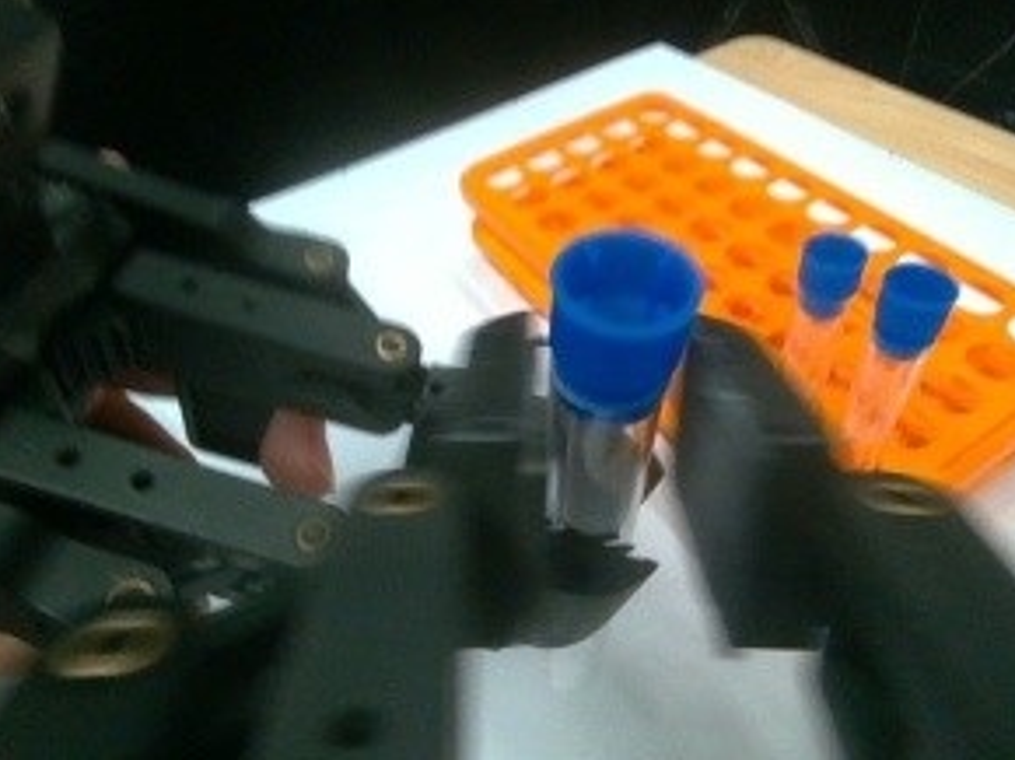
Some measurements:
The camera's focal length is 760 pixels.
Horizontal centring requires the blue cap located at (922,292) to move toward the left.
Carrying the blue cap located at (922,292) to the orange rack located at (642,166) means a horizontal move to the left in the frame.
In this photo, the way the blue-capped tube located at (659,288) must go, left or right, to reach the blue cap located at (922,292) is right.
